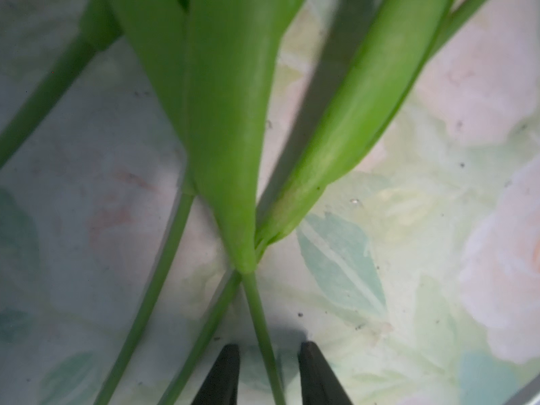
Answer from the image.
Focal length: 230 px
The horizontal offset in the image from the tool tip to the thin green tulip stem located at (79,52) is 6 cm to the left.
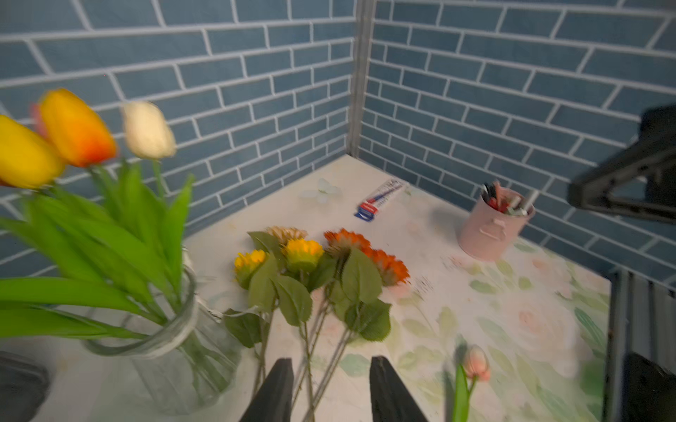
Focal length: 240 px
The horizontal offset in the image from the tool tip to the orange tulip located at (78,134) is 17 cm to the left.
